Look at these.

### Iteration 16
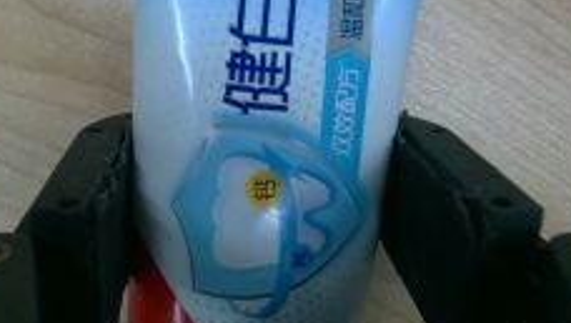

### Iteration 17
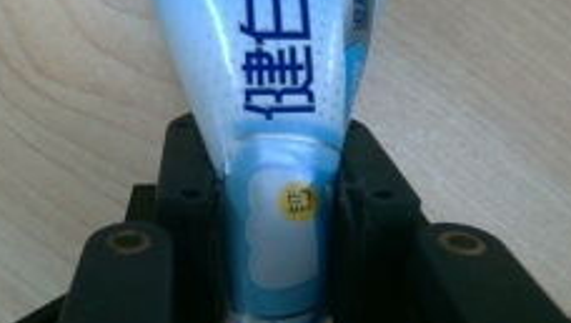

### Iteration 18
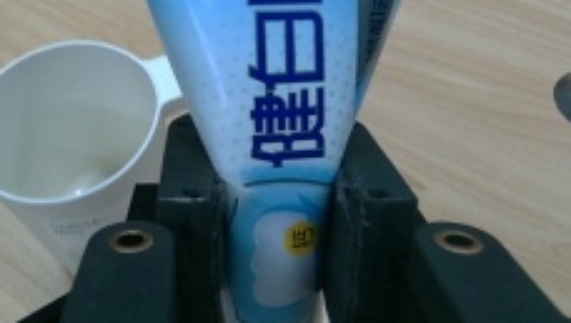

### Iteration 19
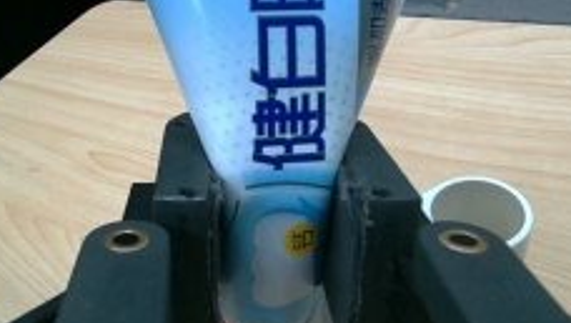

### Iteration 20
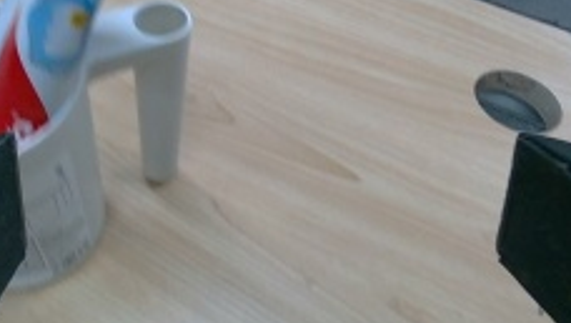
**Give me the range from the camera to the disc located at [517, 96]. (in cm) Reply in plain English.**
That's 35.1 cm.

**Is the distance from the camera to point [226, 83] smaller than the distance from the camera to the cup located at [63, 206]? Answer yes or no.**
No.

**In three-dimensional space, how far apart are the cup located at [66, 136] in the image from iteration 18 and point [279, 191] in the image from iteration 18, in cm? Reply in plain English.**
Estimated: 19.7 cm.

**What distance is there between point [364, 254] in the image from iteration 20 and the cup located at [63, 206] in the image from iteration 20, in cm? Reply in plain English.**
Just about 13.8 cm.

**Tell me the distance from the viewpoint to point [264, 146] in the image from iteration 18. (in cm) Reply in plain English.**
Approximately 7.9 cm.

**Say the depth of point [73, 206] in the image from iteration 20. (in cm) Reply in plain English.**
The camera is 19.5 cm from point [73, 206] in the image from iteration 20.

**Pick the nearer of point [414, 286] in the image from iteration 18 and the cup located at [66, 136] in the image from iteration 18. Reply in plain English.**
Point [414, 286] in the image from iteration 18 sits closer.

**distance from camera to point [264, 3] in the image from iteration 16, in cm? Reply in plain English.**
It's roughly 7.4 cm from the lens.

